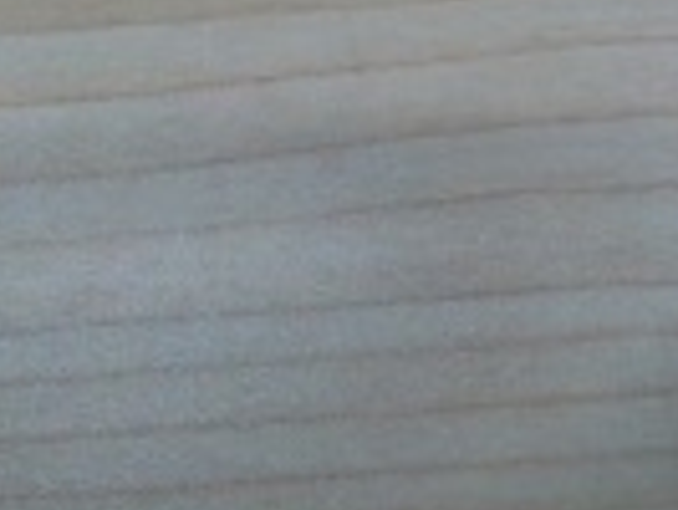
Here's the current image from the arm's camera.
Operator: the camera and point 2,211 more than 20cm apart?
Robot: no
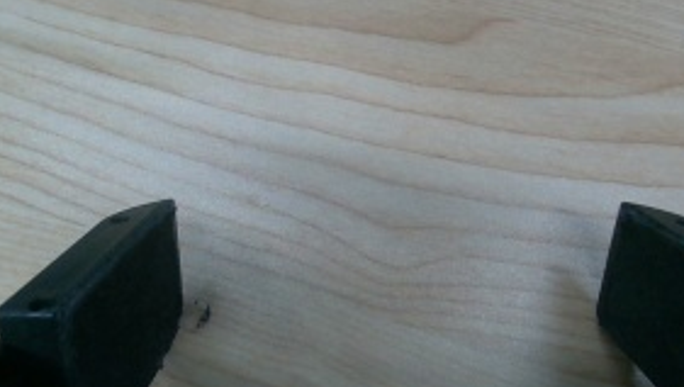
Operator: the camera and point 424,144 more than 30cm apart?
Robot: no
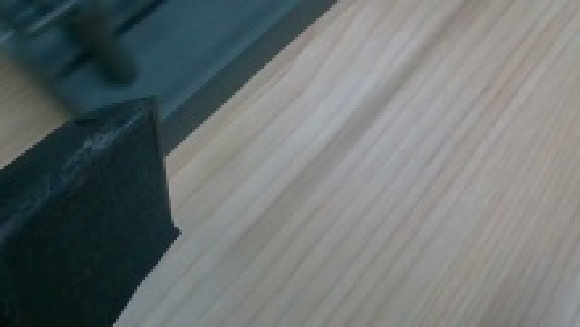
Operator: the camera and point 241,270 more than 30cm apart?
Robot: no
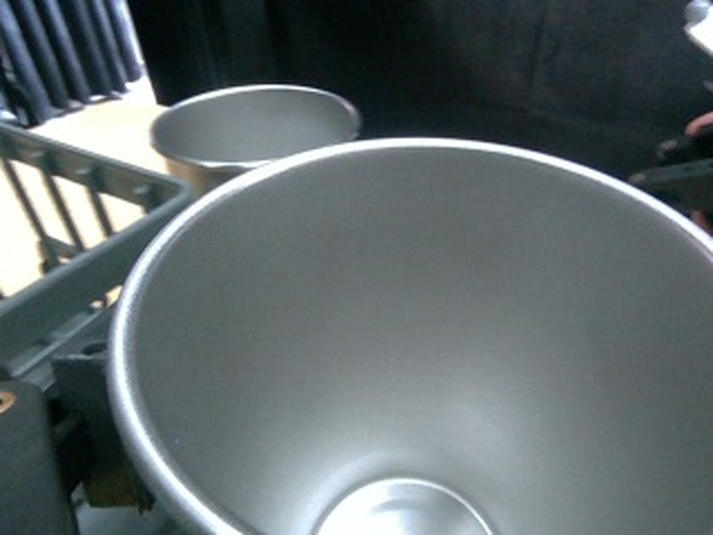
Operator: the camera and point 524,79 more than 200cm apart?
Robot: no
